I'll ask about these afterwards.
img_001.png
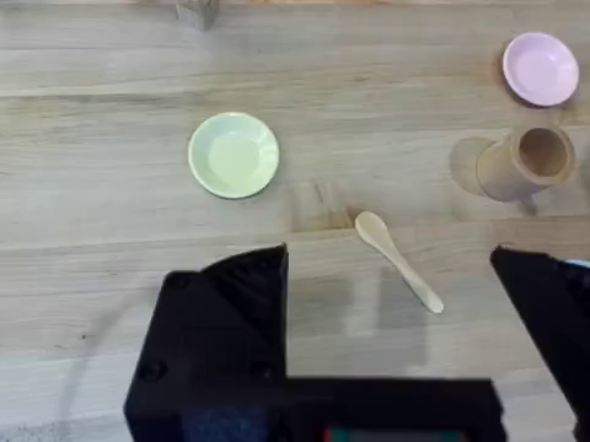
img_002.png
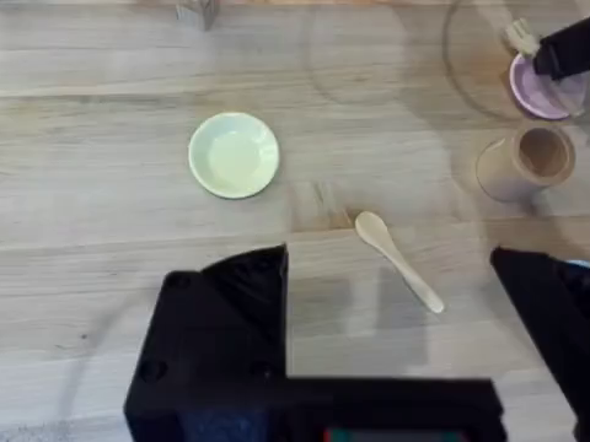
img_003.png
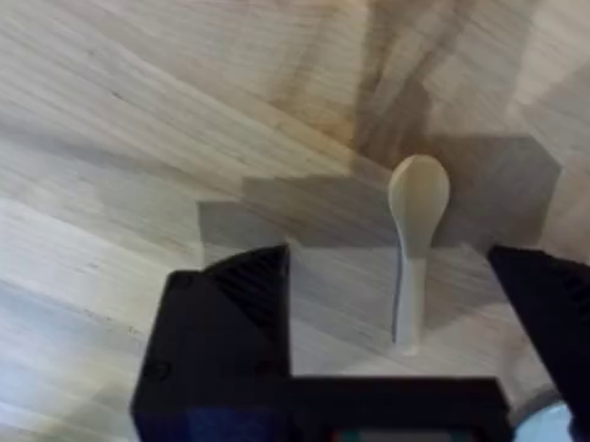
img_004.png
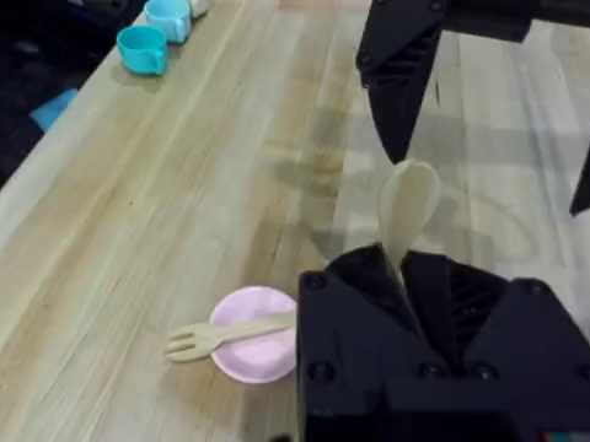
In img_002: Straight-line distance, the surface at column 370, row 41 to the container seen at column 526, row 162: 0.189m.
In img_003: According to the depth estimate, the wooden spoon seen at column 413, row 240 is 0.201m from the camera.
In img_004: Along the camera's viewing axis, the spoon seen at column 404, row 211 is 0.197m out.
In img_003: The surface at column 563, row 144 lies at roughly 0.184m from the camera.
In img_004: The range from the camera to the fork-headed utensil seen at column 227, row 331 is 0.340m.
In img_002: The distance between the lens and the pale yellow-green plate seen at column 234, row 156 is 0.404m.
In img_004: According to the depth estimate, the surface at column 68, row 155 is 0.456m from the camera.
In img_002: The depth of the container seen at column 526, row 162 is 0.410m.
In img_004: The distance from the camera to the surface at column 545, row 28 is 0.713m.
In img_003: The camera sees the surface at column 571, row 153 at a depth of 0.186m.
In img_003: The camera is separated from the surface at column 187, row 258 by 0.209m.
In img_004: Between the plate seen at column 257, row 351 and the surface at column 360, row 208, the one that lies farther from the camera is the surface at column 360, row 208.
